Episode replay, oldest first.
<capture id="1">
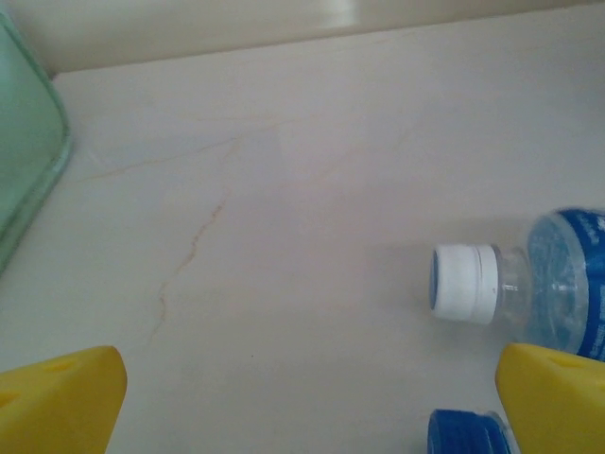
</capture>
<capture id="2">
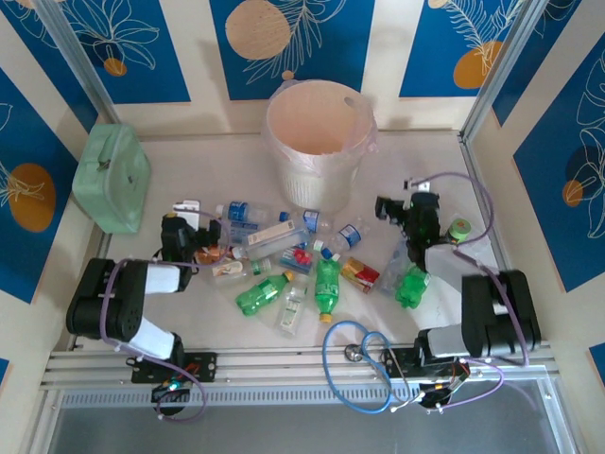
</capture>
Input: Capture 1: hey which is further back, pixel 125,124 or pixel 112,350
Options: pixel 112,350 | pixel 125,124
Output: pixel 125,124
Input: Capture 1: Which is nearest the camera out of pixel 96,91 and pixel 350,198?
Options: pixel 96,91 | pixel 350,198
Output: pixel 350,198
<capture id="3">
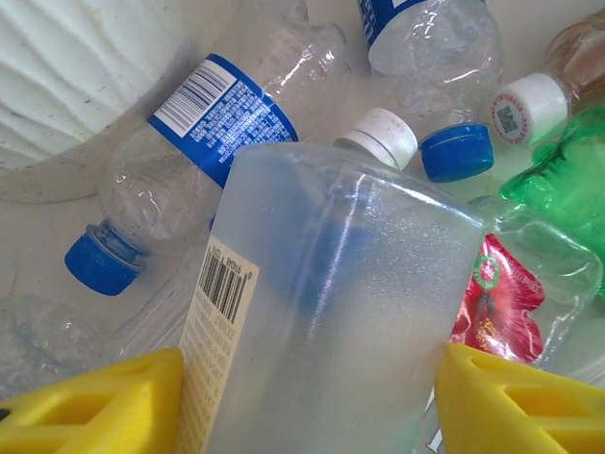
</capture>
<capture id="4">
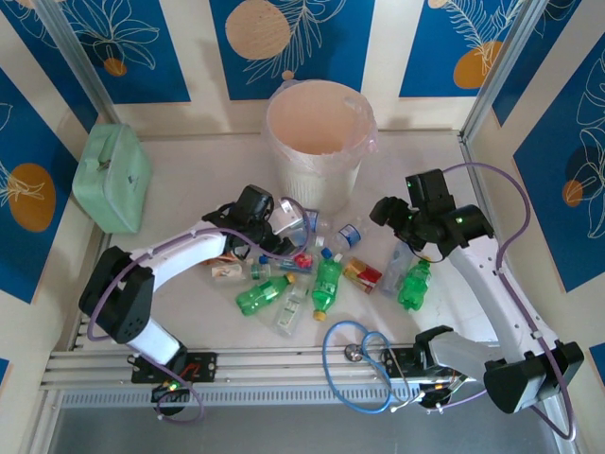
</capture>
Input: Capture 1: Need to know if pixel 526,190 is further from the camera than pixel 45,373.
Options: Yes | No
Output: Yes
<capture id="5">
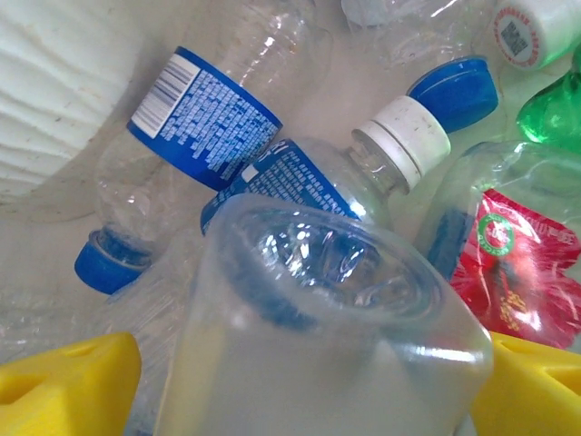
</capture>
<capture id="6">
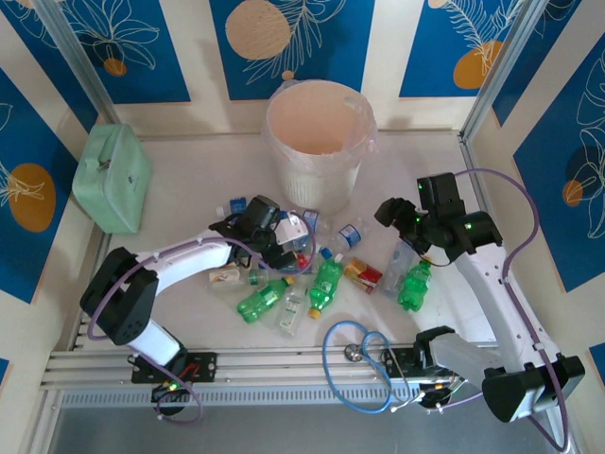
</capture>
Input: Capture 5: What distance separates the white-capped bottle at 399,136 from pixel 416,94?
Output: 2.2 centimetres
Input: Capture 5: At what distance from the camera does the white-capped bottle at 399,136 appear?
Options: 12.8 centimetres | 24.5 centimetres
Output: 12.8 centimetres
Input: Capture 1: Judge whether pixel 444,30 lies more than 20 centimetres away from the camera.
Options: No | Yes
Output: Yes
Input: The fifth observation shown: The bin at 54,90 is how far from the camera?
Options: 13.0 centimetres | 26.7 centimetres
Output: 13.0 centimetres
